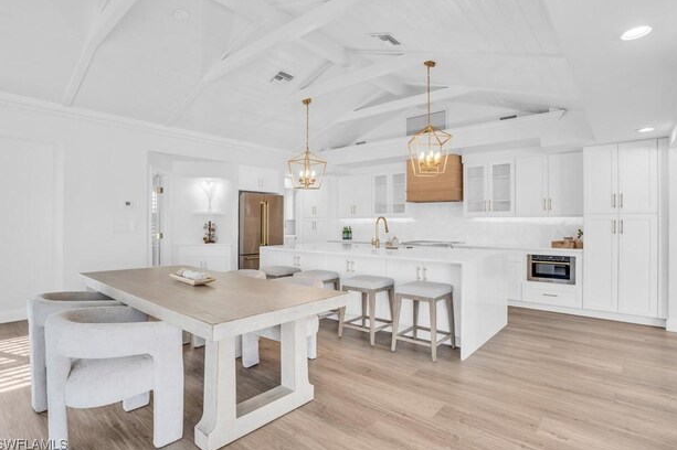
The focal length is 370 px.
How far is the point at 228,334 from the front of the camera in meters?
1.76

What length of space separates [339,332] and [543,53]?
3.25 m

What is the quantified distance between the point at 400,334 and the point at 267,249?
7.50 feet

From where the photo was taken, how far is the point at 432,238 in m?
6.84

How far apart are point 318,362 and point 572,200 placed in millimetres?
4336

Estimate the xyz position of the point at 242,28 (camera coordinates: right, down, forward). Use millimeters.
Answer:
(-1052, -2162, 4041)

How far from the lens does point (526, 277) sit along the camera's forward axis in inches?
208

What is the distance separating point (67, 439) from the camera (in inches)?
77.3

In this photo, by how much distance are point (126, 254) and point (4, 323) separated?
1447 mm

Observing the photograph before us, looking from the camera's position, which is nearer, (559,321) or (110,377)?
(110,377)

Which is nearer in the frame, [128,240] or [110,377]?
[110,377]

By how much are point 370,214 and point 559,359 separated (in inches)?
186

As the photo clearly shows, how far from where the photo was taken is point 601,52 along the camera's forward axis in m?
2.12

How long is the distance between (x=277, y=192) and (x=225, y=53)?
3257 millimetres

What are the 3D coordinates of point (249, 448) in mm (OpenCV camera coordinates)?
(-480, 1201, 1992)

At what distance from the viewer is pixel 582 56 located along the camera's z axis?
2190mm

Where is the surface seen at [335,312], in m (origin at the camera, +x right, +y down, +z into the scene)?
(-0.04, 1.06, 4.47)

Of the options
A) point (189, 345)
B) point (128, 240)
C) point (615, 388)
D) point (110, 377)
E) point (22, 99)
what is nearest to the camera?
point (110, 377)

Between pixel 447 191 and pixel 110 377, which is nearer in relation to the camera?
pixel 110 377

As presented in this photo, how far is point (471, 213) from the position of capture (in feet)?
20.1

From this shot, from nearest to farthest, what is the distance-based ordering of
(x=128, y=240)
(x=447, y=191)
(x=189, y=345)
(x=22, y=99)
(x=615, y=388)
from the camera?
(x=615, y=388), (x=189, y=345), (x=22, y=99), (x=128, y=240), (x=447, y=191)

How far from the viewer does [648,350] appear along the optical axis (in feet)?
11.6

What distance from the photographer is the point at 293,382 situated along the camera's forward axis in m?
2.44
